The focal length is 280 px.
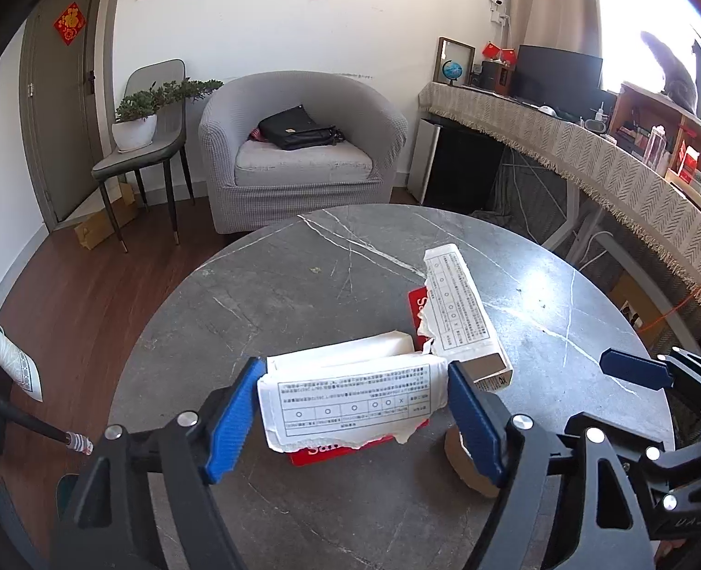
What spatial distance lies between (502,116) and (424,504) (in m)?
1.212

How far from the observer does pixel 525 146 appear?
783mm

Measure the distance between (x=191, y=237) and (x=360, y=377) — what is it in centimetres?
127.7

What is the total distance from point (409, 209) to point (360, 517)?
307 mm

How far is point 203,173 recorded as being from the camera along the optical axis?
132.1 cm

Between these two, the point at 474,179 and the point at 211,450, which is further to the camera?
the point at 474,179

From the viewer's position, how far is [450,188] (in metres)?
1.453

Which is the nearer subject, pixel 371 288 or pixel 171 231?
pixel 371 288

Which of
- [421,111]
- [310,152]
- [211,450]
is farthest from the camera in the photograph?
[421,111]

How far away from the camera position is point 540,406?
14.6cm

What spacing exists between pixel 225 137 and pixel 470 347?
34.89 inches

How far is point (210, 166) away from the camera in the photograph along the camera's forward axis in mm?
773

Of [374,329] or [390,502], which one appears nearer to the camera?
[390,502]

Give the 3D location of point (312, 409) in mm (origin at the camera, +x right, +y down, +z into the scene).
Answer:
(-14, 46, 98)

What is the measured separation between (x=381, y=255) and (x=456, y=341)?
0.138 m

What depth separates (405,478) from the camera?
116 mm

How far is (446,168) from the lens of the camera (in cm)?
136.5

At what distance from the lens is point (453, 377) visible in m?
0.101

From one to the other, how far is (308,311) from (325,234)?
0.097 metres

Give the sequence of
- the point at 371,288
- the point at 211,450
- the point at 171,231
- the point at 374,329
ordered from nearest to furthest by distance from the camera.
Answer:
the point at 211,450
the point at 374,329
the point at 371,288
the point at 171,231

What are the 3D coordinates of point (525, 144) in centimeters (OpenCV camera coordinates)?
(62.5, -50.7, 78.3)

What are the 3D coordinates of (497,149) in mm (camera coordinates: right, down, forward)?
(828, -773, 1316)

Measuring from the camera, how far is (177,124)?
0.985 metres
